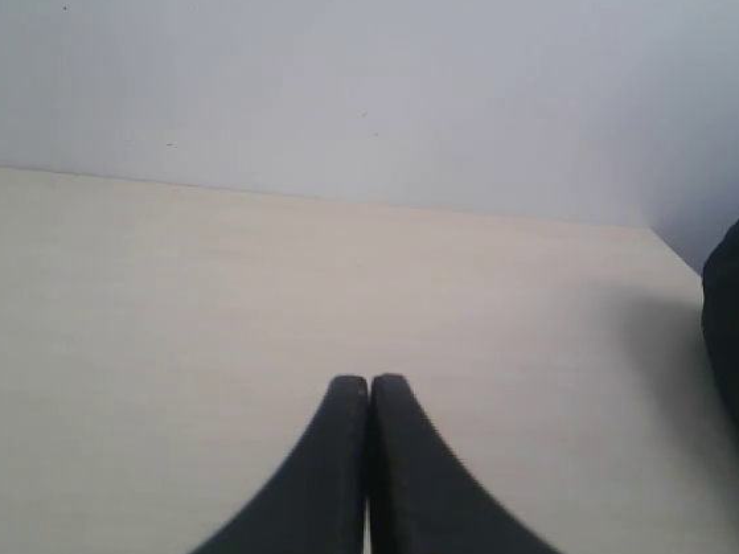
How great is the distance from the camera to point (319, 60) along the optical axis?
61.7cm

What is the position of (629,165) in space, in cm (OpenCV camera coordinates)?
(27.7, -11.8, 69.3)

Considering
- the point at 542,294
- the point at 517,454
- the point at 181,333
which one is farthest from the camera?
the point at 542,294

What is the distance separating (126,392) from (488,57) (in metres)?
0.441

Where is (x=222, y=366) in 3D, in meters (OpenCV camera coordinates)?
(-0.099, 0.060, 0.443)

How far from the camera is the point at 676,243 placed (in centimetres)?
75.4

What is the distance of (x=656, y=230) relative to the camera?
0.741 m

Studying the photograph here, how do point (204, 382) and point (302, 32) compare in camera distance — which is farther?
point (302, 32)

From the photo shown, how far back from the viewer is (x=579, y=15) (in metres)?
0.600

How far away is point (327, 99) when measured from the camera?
25.18 inches

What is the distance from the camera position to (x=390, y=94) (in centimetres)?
63.9

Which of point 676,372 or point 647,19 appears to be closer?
point 676,372

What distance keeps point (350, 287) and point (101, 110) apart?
0.312 m

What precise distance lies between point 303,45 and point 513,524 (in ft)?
1.949

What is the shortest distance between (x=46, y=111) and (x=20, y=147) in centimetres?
5.0

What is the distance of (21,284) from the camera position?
0.490 meters

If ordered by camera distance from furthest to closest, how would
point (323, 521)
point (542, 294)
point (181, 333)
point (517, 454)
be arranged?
point (542, 294), point (181, 333), point (517, 454), point (323, 521)

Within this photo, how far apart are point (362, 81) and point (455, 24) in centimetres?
10.2

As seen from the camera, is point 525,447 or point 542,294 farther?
point 542,294

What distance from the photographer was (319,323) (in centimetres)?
50.2

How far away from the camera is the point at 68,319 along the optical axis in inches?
18.24

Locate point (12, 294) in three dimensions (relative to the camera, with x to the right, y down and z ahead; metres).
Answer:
(-0.260, 0.012, 0.479)

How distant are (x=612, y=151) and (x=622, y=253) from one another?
4.22 inches
